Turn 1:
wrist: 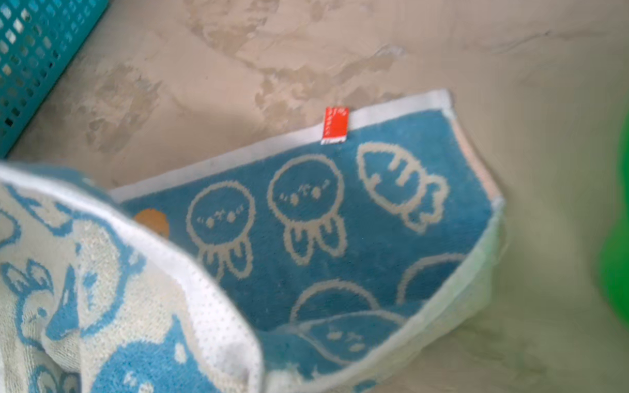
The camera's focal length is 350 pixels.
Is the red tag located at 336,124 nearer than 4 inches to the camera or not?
no

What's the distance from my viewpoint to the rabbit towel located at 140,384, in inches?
4.3

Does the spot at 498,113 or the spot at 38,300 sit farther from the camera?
spot at 498,113

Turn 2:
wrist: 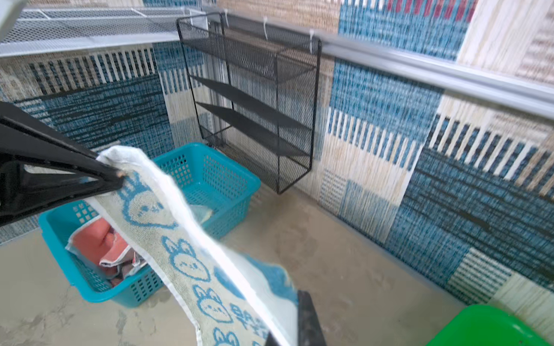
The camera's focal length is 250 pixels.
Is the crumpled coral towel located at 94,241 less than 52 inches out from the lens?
yes

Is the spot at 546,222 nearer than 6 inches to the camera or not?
no

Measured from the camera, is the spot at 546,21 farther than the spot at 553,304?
no

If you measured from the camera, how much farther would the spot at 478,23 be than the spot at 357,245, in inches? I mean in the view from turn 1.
2.4

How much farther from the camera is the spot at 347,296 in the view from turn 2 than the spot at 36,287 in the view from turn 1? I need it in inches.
13.2

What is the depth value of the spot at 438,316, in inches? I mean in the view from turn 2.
18.2

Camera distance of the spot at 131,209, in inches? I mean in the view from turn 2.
8.1

